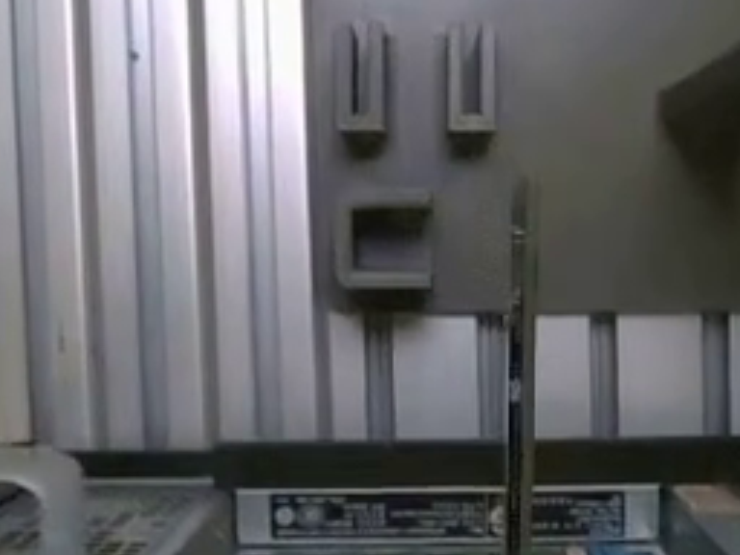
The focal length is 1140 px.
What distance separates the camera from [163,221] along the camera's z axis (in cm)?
40.1

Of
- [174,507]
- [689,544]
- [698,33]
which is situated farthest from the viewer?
[698,33]

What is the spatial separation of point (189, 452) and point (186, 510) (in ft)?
0.140

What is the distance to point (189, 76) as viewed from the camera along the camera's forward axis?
0.401 meters

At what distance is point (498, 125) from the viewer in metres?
0.388

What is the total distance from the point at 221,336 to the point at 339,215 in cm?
7.5

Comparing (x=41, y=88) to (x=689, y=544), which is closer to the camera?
(x=689, y=544)

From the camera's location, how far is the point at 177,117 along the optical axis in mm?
400

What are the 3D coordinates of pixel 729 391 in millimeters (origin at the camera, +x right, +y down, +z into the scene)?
(127, 40, 393)

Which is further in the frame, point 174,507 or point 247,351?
point 247,351

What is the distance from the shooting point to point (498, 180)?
0.389 m

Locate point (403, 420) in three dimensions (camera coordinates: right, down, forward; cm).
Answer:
(1.2, 5.0, 39.9)

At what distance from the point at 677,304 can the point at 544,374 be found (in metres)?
0.052

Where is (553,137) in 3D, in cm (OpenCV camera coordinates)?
(6.3, -4.8, 38.7)

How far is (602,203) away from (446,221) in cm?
5.4

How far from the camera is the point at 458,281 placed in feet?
1.284

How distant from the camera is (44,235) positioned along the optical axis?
405mm

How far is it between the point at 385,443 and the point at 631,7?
16.9 centimetres

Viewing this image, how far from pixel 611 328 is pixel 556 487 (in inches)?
2.33

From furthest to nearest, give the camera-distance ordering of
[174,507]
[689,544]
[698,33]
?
[698,33] > [174,507] > [689,544]

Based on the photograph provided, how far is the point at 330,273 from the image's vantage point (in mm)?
398

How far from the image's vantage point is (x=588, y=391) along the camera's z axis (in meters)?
0.395

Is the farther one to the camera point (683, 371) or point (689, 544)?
point (683, 371)
